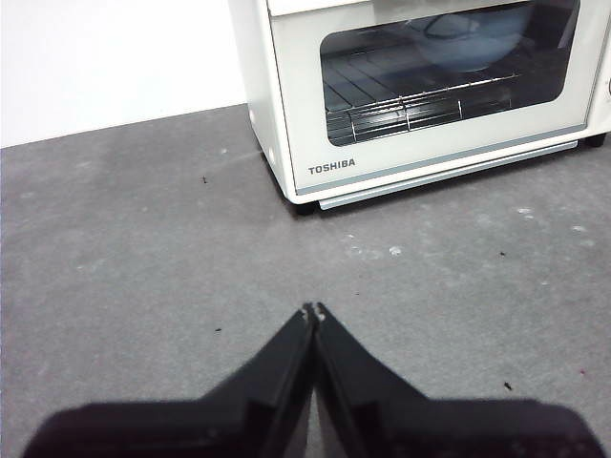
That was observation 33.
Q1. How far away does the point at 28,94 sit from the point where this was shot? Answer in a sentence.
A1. I'd say 64.2 centimeters.

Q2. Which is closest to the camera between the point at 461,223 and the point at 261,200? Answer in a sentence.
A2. The point at 461,223 is the nearer one.

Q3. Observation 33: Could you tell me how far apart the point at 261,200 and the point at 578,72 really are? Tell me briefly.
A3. Somewhere around 31.5 centimeters.

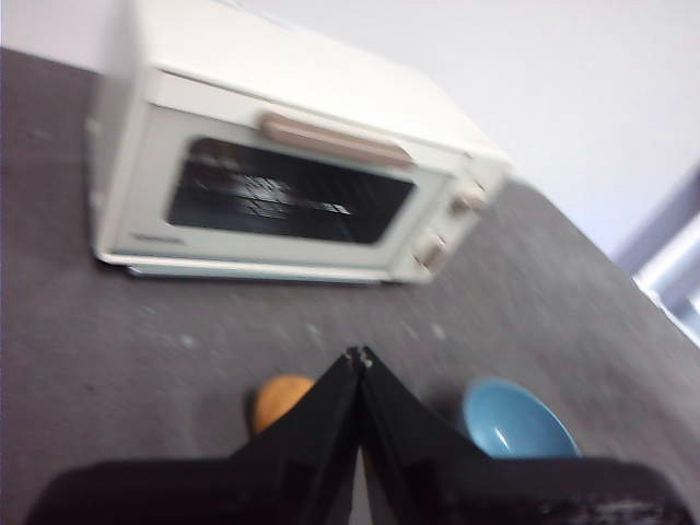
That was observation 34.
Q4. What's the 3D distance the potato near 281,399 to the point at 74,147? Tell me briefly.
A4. About 38.8 centimeters.

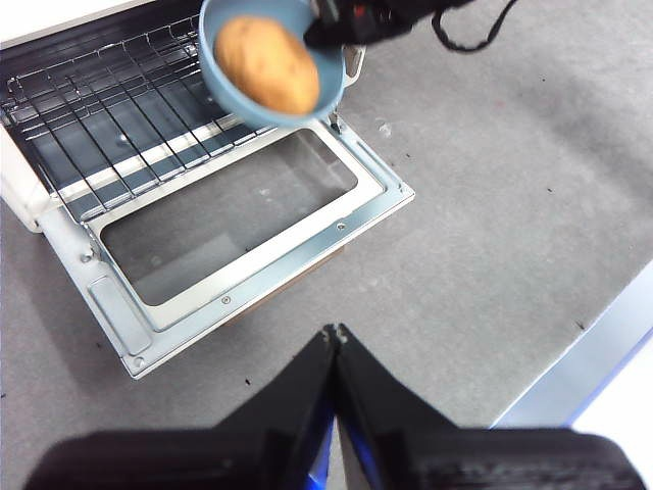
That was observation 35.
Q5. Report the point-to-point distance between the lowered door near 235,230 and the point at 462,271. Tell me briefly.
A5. roughly 23.1 centimeters

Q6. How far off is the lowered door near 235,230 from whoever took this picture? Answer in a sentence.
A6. I'd say 45.5 centimeters.

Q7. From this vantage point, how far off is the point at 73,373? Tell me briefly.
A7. Close to 37.1 centimeters.

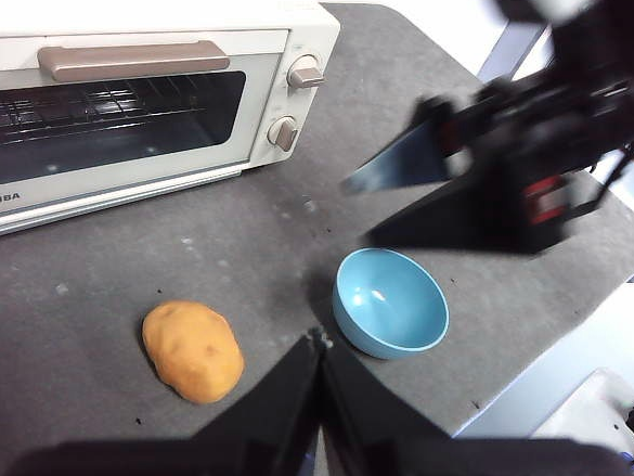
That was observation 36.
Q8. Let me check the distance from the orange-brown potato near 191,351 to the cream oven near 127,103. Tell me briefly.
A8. approx 21.3 centimeters

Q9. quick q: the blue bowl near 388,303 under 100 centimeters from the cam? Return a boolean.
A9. true

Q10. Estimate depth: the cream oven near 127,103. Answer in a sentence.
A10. It's 41.6 centimeters away.

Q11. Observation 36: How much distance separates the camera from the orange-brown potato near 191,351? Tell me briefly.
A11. Roughly 37.6 centimeters from the viewpoint.

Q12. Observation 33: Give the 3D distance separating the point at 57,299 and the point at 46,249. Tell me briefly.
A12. About 8.9 centimeters, straight-line.

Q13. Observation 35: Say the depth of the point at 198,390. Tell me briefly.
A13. Somewhere near 37.8 centimeters.

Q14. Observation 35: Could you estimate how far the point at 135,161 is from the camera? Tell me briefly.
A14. Approximately 41.6 centimeters.

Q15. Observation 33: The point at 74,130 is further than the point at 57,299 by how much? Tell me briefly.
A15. Around 33.9 centimeters deeper.

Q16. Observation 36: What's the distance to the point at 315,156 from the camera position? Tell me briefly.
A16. Estimated at 68.5 centimeters.

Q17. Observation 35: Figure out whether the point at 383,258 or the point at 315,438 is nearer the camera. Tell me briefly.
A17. The point at 315,438, by the look of it.

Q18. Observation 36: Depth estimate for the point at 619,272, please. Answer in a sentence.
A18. The depth is 75.0 centimeters.

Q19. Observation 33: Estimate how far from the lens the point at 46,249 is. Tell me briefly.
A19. Maybe 41.1 centimeters.

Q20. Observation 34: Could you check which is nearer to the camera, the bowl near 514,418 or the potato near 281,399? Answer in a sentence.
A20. It's the potato.

